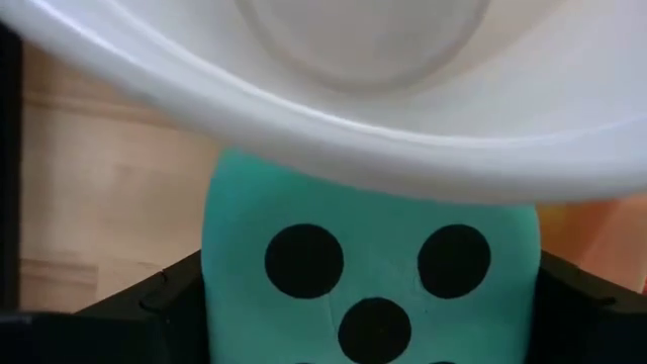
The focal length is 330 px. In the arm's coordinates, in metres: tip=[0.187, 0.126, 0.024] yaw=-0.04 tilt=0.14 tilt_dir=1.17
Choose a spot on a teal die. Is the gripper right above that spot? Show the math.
Teal die: at (371, 278)
Spot straight below the gripper: (356, 241)
Error right in the image ≈ -0.003 m
Error up in the image ≈ 0.009 m (measured in the arm's xy plane; from this camera angle, the point appears below the landing spot)
Image right, in the arm's axes = (cos(yaw), sin(yaw)) = (cos(-0.04), sin(-0.04)) = (0.999, -0.040)
Image up, in the arm's axes = (-sin(yaw), cos(yaw)) = (0.040, 0.999)
Move = error right × image right + error up × image up = -0.003 × (0.999, -0.040) + 0.009 × (0.040, 0.999) = (-0.003, 0.009) m
New position = tip + move = (0.187, 0.126) + (-0.003, 0.009) = (0.184, 0.135) m
Distance to move = √((-0.003)² + 0.009²) = 0.009 m
Lined up (within 0.02 m)? 0.009 < 0.02, so yes
